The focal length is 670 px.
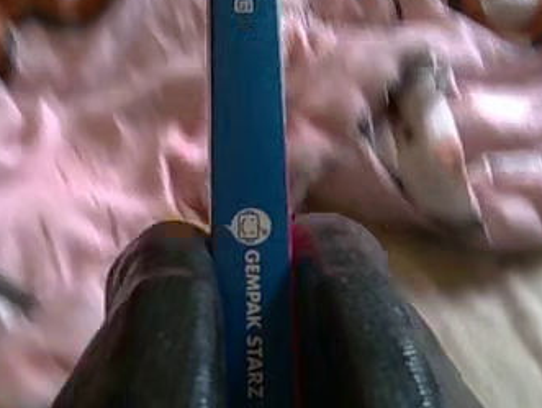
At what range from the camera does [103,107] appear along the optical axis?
1.316 feet

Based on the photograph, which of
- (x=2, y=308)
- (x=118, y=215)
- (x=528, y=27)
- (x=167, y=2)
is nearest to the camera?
(x=2, y=308)

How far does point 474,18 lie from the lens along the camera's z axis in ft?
1.64

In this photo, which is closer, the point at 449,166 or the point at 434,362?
the point at 434,362

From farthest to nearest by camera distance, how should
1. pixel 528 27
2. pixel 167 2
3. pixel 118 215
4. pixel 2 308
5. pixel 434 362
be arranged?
pixel 528 27
pixel 167 2
pixel 118 215
pixel 2 308
pixel 434 362

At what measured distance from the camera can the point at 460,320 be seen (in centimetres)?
36.7

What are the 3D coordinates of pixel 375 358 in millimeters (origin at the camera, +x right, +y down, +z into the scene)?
(10, 15, 63)

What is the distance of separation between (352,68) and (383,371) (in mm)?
361

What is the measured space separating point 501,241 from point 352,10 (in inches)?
8.35

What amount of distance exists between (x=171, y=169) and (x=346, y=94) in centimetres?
11.3

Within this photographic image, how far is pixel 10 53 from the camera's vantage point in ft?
1.32

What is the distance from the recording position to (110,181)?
37.1 centimetres

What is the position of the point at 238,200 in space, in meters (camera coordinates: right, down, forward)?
(-0.005, 0.000, 0.087)

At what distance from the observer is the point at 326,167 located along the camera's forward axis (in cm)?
38.8

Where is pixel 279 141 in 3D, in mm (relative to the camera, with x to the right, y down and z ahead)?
(1, -8, 92)

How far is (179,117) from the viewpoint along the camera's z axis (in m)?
0.40

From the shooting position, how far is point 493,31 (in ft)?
1.63

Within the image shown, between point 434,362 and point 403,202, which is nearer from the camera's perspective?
point 434,362

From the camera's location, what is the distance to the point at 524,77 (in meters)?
0.49

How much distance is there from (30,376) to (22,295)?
0.132 ft

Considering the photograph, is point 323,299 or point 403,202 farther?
point 403,202

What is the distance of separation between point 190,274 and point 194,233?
0.01m

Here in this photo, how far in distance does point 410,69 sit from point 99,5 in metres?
0.20
